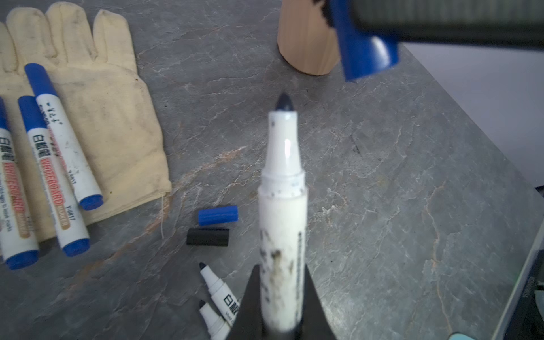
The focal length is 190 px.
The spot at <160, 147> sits 18.2cm from the camera.
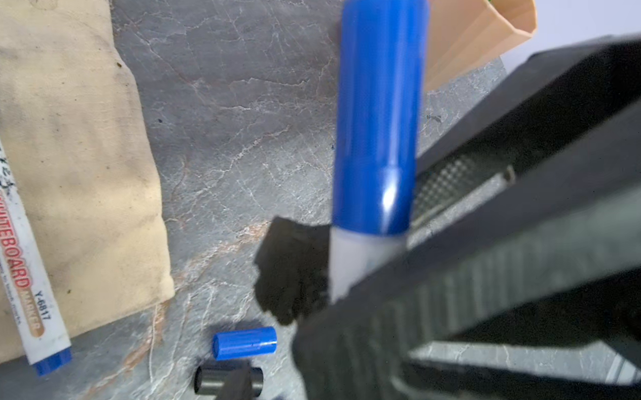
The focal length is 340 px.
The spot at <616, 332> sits 8.3cm from the camera.
